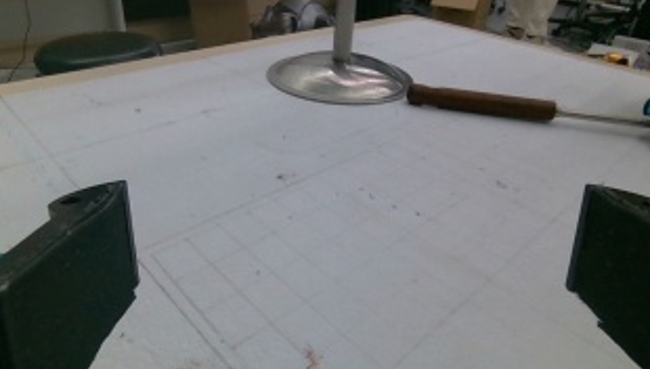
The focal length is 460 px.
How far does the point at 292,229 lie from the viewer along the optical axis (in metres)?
0.25

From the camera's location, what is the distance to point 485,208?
0.29 m

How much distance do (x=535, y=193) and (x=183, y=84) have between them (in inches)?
12.51

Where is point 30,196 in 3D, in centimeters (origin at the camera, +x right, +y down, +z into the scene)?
(-17.4, 0.7, 26.0)

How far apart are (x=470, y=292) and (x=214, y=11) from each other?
2237 mm

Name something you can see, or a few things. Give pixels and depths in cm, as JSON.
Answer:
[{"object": "dark reddish-brown wooden handle", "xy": [479, 101], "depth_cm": 41.2}]

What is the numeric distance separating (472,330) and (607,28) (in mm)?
3724

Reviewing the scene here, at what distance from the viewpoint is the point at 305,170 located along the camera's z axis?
1.015ft

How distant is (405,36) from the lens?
0.66 m

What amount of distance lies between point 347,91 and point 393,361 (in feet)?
0.95

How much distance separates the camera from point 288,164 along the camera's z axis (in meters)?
0.32

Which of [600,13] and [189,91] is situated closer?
[189,91]

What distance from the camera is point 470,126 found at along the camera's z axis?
1.299 feet

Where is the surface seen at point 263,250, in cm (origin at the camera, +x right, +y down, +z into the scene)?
(-3.2, 3.4, 23.7)

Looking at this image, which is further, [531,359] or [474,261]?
[474,261]

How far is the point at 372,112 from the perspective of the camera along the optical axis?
40.6 centimetres

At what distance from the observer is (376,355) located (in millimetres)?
188

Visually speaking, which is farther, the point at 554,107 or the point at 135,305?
the point at 554,107
